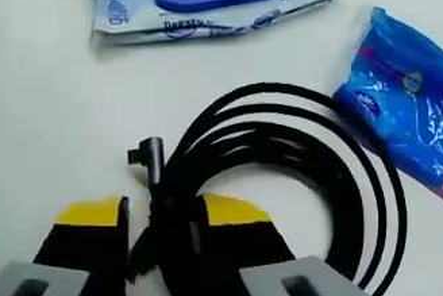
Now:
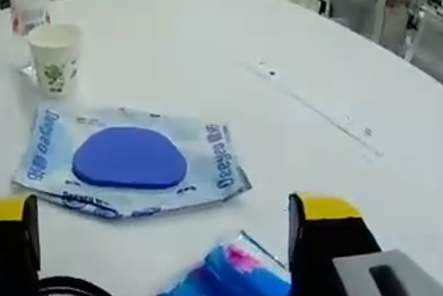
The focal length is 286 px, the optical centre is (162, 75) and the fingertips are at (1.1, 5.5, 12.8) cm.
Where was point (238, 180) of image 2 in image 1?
out of view
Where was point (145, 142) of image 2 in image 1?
out of view
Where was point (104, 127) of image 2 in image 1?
out of view
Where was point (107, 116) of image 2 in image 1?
out of view
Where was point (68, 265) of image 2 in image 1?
[211, 90]
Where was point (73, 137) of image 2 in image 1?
out of view
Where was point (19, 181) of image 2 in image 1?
[102, 29]
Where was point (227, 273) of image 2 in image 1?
[396, 38]
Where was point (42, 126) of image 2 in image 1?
out of view
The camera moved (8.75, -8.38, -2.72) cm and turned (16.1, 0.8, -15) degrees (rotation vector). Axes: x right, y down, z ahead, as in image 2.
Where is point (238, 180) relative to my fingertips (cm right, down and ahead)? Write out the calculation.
Same point in image 1: out of view, so can't triangulate
Depth by eye ≈ 25.1 cm
Right of the camera ≈ 7.2 cm
Down from the camera ≈ 9.9 cm
Offset = (right, down, depth) - fingertips = (7.2, 9.9, 25.1) - (1.1, 5.5, 12.8) = (6.1, 4.4, 12.3) cm
Would the fingertips close on that exact spot? no
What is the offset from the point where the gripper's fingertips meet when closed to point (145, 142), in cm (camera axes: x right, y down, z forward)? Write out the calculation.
Same point in image 1: out of view, so can't triangulate
Depth by eye ≈ 29.3 cm
Right of the camera = (x - centre x) · depth / focal length = (145 - 162) · 29.3 / 286 = -1.7 cm
Down from the camera = (y - centre y) · depth / focal length = (142 - 75) · 29.3 / 286 = 6.9 cm
Offset = (right, down, depth) - fingertips = (-1.7, 6.9, 29.3) - (1.1, 5.5, 12.8) = (-2.8, 1.4, 16.5) cm
Would the fingertips close on that exact spot? no
